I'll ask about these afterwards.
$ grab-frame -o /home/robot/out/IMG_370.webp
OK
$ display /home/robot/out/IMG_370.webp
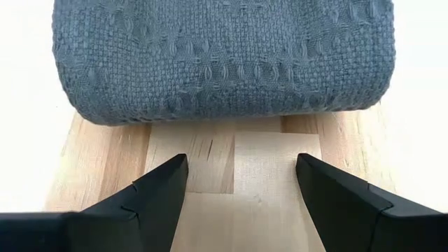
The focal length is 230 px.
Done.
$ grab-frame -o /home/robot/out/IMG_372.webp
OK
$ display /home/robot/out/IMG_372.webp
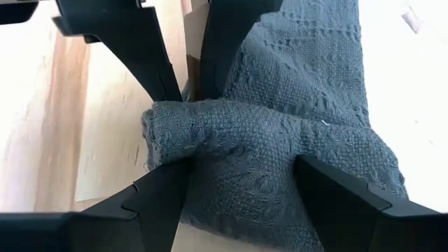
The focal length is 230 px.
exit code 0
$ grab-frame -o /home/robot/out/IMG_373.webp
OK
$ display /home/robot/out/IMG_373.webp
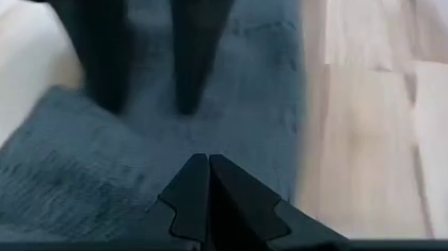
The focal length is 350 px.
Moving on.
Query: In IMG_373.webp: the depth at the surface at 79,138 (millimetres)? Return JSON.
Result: {"estimate_mm": 148}
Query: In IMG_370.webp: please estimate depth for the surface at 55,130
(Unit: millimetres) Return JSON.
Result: {"estimate_mm": 121}
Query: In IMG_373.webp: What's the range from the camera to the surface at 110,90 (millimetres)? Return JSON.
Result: {"estimate_mm": 165}
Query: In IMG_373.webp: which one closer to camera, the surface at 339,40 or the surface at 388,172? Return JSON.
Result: {"estimate": "surface at 388,172"}
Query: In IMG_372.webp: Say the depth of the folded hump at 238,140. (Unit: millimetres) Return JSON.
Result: {"estimate_mm": 92}
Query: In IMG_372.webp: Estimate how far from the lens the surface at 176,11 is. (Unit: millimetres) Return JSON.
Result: {"estimate_mm": 184}
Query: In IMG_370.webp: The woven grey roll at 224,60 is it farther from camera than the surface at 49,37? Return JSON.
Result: {"estimate": false}
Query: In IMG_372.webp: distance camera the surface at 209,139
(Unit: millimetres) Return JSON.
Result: {"estimate_mm": 89}
